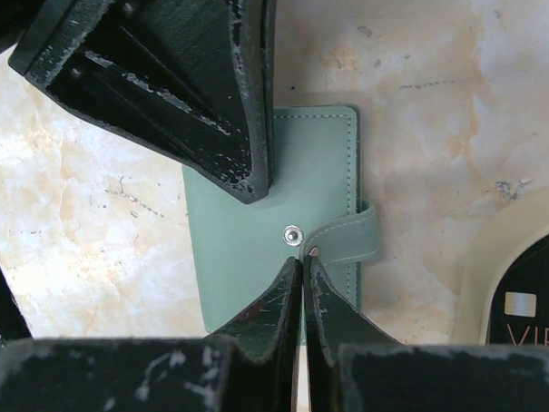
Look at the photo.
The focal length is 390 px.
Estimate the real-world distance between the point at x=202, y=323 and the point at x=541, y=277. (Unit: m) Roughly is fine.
0.16
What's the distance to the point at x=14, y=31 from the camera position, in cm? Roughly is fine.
10
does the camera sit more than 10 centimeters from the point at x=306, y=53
Yes
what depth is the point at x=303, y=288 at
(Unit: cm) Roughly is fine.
12
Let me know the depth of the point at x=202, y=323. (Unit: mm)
211
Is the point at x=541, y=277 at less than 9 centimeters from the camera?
No
